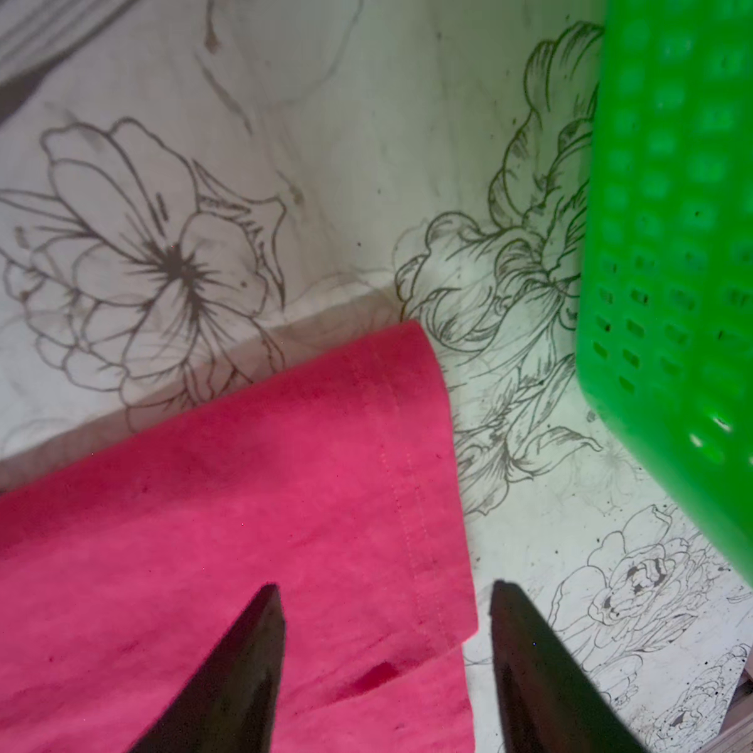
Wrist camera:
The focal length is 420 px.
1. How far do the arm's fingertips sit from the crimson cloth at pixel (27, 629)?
approximately 86 mm
